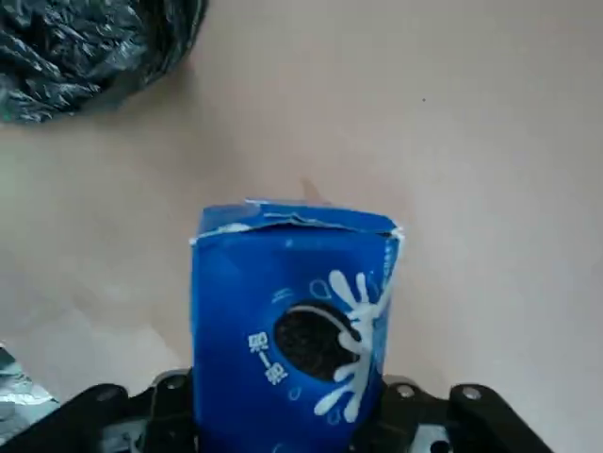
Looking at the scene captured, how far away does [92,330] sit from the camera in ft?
2.245

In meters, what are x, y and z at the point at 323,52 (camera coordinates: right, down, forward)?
(0.025, -0.215, 0.436)

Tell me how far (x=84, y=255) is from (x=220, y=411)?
624 mm

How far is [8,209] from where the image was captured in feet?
1.901

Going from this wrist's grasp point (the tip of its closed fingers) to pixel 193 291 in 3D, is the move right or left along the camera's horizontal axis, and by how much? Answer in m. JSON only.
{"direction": "left", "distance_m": 0.017}

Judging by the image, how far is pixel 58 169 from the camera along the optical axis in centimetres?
53.8

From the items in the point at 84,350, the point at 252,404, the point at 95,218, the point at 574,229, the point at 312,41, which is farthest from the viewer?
the point at 84,350

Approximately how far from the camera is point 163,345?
0.686 m

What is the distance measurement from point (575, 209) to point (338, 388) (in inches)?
21.74

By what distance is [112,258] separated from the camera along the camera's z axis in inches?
23.80

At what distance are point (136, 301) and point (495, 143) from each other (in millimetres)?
616

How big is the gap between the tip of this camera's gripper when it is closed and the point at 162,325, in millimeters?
575

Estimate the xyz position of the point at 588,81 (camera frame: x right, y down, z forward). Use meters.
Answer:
(0.334, -0.176, 0.425)

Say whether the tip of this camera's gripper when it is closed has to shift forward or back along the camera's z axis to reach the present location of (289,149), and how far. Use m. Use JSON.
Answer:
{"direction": "forward", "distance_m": 0.338}

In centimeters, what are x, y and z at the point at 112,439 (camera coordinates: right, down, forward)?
(-5.1, 5.5, 9.6)

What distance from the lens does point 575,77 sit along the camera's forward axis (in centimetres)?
42.4

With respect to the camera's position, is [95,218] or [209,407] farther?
[95,218]

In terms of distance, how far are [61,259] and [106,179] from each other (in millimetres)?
187

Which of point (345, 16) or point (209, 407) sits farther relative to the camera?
point (345, 16)

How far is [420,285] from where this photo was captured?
0.576m

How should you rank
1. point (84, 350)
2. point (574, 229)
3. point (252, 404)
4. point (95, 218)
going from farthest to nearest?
point (84, 350) > point (95, 218) > point (574, 229) > point (252, 404)

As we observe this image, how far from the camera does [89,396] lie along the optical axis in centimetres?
10.2

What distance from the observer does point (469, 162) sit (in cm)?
48.0

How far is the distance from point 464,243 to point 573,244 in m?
0.153

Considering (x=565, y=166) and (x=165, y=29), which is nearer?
(x=165, y=29)

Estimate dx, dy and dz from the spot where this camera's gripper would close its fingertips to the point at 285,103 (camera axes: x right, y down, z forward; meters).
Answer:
(-0.014, -0.215, 0.311)

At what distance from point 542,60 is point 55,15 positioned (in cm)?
57.7
